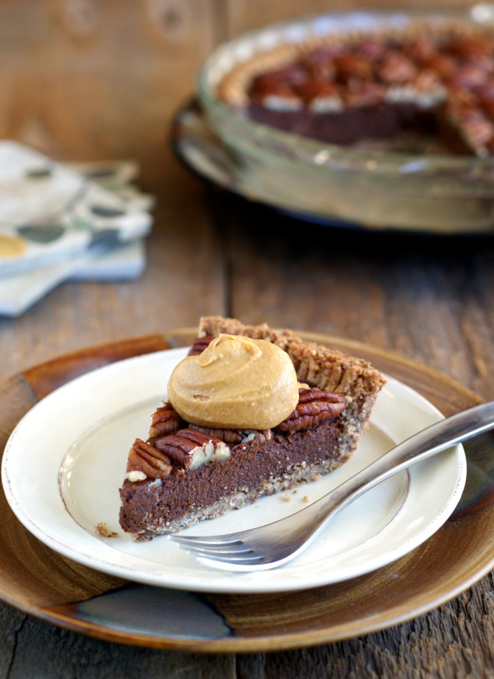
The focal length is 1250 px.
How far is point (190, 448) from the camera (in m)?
0.481
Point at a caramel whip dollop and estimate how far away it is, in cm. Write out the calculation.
Pixel: (235, 385)
Endpoints: (168, 388), (296, 382)
Size in pixels = √((296 − 168)² + (388 − 382)²) = 128 px
Real size ≈ 5.0 cm
Distance from the camera = focal length × real size ÷ size in pixels = 1250 × 5.0 ÷ 128 = 48.8 cm
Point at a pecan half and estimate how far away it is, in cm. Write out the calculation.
Pixel: (192, 448)
Endpoints: (155, 444), (229, 451)
Size in pixels = √((229 − 155)² + (451 − 444)²) = 74 px
Real size ≈ 2.9 cm
Distance from the camera = focal length × real size ÷ size in pixels = 1250 × 2.9 ÷ 74 = 49.0 cm
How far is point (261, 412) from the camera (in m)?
0.490
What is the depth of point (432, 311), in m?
0.695
